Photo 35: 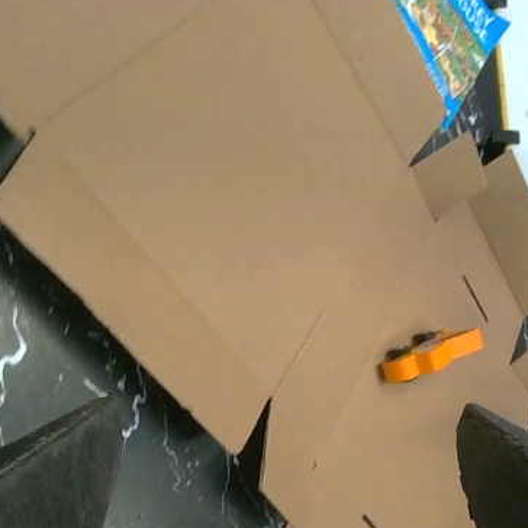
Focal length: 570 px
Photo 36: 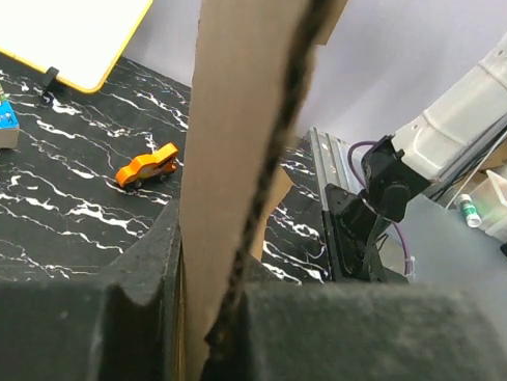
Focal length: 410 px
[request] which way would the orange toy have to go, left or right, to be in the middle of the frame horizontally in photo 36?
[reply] Right.
